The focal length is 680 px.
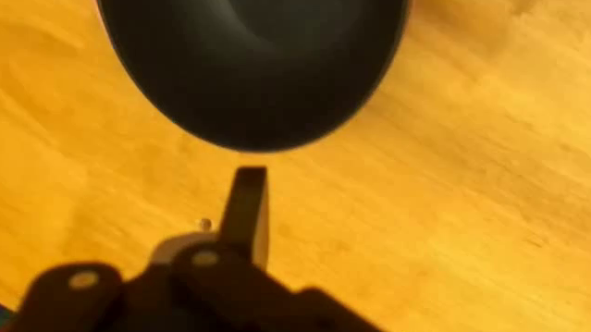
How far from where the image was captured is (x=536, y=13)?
377 mm

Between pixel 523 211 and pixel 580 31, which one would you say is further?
pixel 523 211

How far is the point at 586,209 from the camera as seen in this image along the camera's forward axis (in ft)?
1.360

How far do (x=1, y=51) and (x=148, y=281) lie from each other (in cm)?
39.3

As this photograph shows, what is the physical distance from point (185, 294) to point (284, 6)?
307mm

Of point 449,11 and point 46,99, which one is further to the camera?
point 46,99

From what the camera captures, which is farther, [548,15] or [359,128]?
[359,128]

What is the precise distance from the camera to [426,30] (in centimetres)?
39.4

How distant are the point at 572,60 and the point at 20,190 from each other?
0.383 meters

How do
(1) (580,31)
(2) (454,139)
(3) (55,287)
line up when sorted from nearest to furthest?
(3) (55,287)
(1) (580,31)
(2) (454,139)

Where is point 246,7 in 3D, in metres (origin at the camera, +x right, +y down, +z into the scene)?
(-0.029, -0.095, 0.401)

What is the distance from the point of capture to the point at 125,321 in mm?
112

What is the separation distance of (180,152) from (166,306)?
352mm

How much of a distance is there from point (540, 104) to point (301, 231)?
0.176 meters

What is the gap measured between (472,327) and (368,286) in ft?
0.245

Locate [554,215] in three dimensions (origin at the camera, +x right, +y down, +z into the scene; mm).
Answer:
(162, 30, 420)

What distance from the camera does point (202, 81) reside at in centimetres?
38.5

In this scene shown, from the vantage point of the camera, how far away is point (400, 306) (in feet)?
1.539

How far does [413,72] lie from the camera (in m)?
0.406

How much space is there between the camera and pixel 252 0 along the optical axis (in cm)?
39.9

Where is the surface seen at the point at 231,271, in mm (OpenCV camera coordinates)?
(-10, 17, 113)

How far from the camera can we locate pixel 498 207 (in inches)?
16.79

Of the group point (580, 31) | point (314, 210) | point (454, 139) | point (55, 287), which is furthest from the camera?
point (314, 210)
